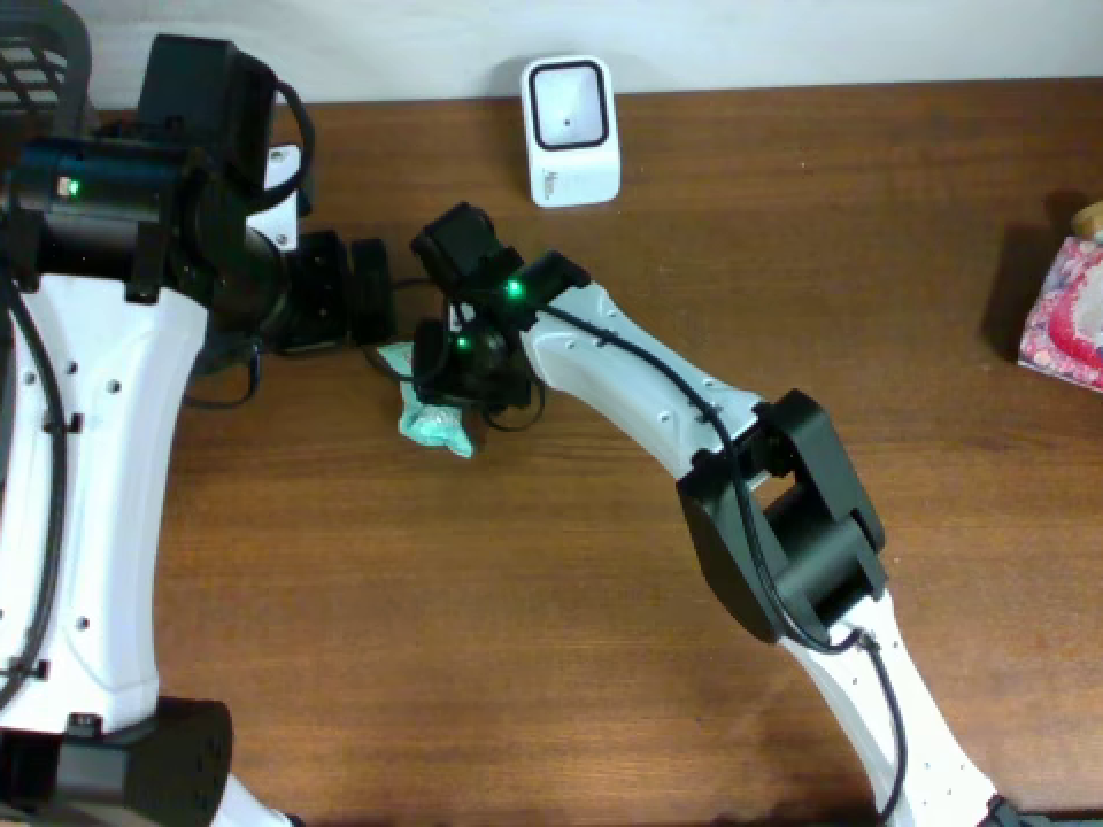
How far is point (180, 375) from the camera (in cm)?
45.1
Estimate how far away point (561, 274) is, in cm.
70.3
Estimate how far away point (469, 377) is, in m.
0.839
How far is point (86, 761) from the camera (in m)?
0.396
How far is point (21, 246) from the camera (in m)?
0.418
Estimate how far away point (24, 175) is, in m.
0.421
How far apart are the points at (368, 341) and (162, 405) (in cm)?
18.4
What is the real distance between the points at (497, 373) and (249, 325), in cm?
29.6
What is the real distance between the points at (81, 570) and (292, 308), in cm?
21.4
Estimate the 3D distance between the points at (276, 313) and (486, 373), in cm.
27.3
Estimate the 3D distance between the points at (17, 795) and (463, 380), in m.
0.463
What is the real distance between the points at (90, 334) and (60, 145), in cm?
8.2
